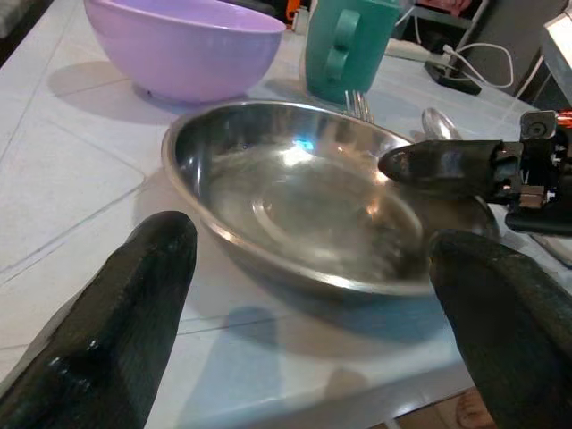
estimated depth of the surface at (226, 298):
14.1 centimetres.
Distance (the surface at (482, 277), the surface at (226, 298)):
9.4 centimetres.
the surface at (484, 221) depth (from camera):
17.8 centimetres.
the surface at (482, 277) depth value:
7.6 centimetres.
